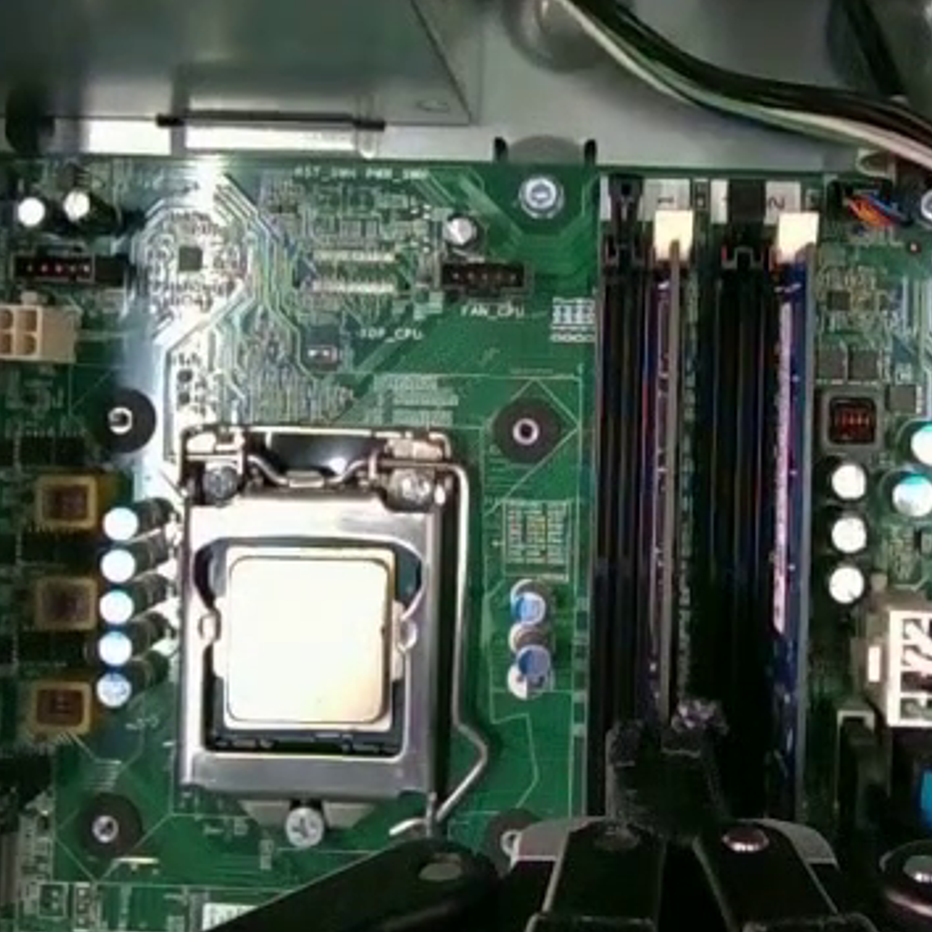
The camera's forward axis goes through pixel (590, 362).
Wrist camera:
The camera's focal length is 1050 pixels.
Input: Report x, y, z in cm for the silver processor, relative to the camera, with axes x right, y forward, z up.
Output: (-5.0, 18.5, -4.9)
